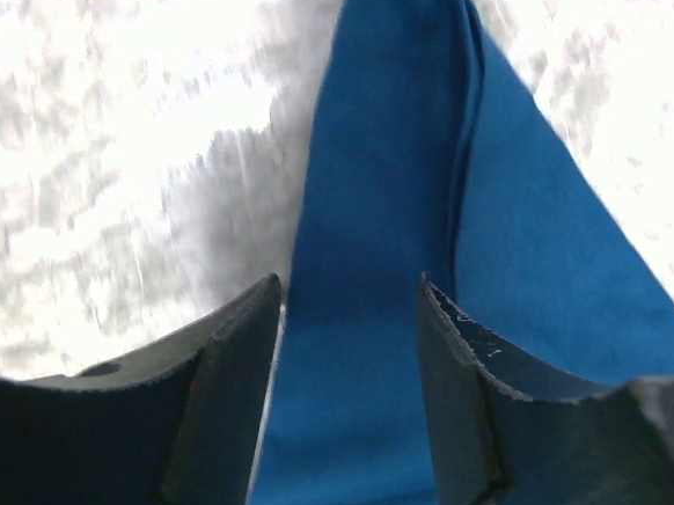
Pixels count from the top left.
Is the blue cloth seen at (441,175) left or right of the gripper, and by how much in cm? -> right: 3.0
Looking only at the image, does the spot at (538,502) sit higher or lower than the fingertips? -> lower
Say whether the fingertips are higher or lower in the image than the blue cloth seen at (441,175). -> lower
